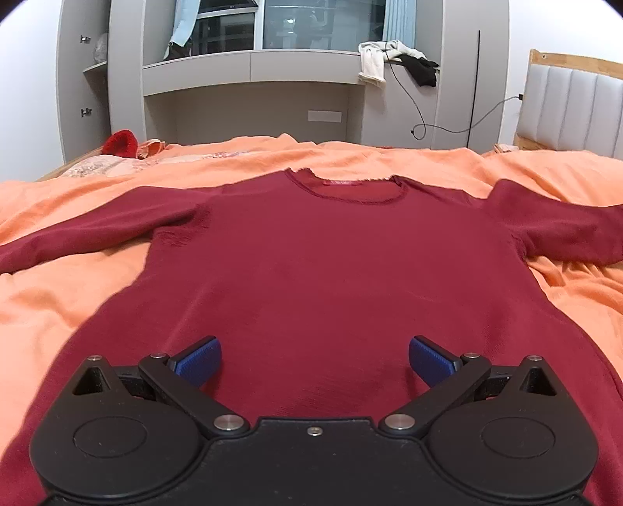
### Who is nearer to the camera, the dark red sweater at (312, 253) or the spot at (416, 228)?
the dark red sweater at (312, 253)

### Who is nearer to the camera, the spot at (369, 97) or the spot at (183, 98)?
the spot at (369, 97)

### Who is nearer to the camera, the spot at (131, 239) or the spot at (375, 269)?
the spot at (375, 269)

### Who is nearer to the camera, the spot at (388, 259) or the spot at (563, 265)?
the spot at (388, 259)

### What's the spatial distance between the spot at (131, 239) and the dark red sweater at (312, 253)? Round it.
~23 cm

